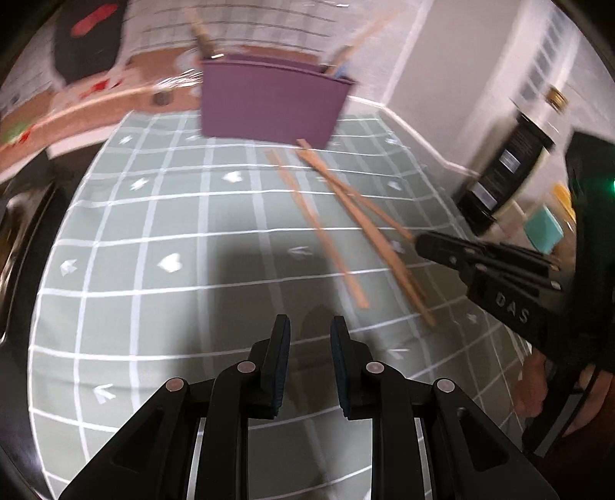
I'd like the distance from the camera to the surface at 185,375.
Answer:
around 4.4 in
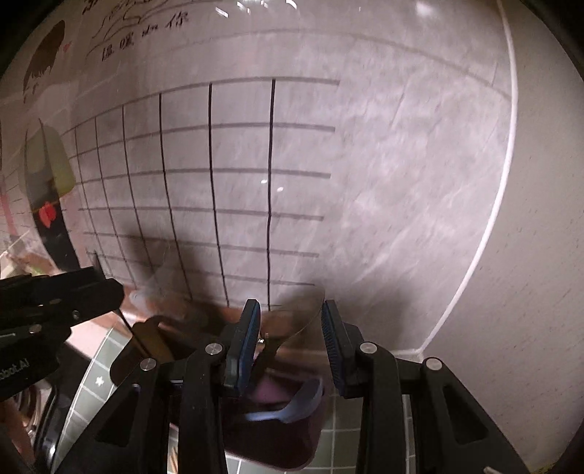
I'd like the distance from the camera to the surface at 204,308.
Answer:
around 8.5 in
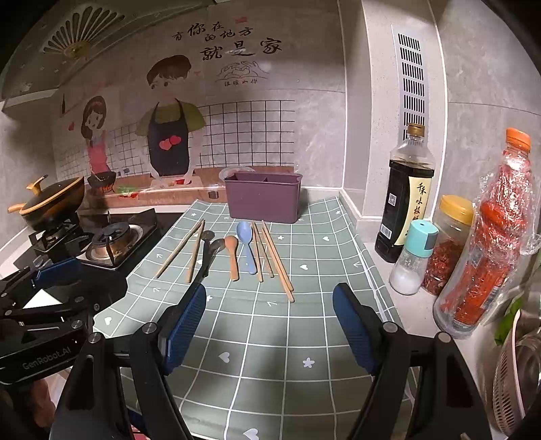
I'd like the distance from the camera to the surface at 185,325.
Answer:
around 3.2 in
